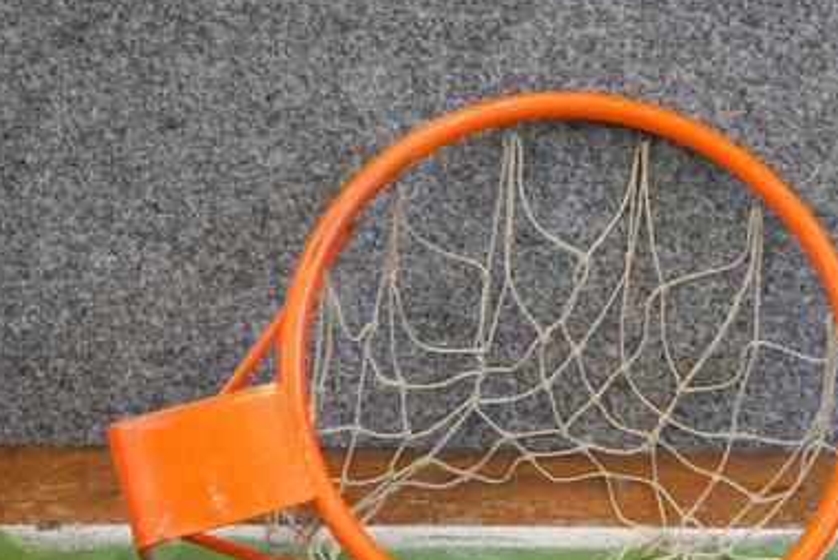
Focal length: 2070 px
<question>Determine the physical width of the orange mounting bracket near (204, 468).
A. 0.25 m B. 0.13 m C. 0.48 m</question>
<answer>B</answer>
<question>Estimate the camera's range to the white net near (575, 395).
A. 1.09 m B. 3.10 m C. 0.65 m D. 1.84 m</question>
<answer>D</answer>
